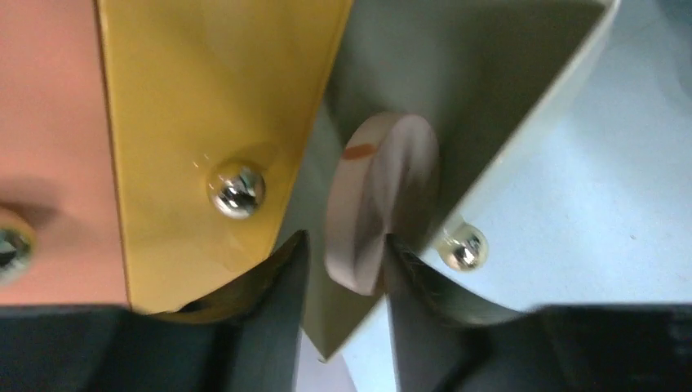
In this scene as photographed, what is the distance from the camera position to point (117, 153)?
0.10m

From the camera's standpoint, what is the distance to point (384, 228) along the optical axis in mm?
131

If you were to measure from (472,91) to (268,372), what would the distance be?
0.10 meters

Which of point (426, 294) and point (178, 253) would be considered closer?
point (426, 294)

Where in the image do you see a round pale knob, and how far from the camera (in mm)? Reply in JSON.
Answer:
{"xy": [380, 187], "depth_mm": 121}

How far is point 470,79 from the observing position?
0.11 metres

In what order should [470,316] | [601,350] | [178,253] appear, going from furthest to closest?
1. [178,253]
2. [470,316]
3. [601,350]

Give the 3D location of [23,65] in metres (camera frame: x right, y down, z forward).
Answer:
(-0.073, -0.030, 0.079)

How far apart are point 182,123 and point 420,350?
0.317 ft

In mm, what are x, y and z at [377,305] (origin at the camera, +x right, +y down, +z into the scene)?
(14, 52, 168)

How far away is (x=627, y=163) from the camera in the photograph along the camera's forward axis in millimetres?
161

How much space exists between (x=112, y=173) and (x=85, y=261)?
3.9 centimetres

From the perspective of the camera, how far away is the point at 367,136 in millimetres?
123

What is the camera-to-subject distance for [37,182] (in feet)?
0.31

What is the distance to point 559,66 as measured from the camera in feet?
0.30

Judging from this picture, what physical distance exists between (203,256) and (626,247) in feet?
0.68

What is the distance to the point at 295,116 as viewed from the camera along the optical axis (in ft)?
0.48

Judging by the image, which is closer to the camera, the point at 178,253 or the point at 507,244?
the point at 178,253
